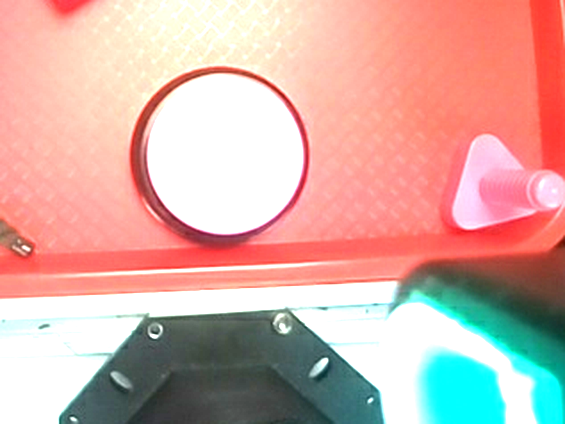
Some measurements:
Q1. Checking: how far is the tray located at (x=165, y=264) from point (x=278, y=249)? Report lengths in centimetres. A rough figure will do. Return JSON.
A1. {"estimate_cm": 6}

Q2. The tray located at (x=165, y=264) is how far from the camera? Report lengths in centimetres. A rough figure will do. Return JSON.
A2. {"estimate_cm": 29}

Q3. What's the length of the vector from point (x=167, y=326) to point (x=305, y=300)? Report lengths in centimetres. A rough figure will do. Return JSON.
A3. {"estimate_cm": 7}

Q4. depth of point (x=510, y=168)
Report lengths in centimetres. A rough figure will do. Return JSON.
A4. {"estimate_cm": 31}

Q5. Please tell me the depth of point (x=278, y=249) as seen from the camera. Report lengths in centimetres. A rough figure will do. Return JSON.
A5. {"estimate_cm": 30}

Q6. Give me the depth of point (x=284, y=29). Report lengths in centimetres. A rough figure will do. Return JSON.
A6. {"estimate_cm": 30}

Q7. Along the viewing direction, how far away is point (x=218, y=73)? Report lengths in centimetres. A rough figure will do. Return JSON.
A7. {"estimate_cm": 27}

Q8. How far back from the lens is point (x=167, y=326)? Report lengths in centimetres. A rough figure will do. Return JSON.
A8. {"estimate_cm": 28}

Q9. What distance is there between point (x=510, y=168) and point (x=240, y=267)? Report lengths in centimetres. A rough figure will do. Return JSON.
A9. {"estimate_cm": 14}

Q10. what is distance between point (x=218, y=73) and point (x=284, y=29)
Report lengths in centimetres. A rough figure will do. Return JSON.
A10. {"estimate_cm": 5}

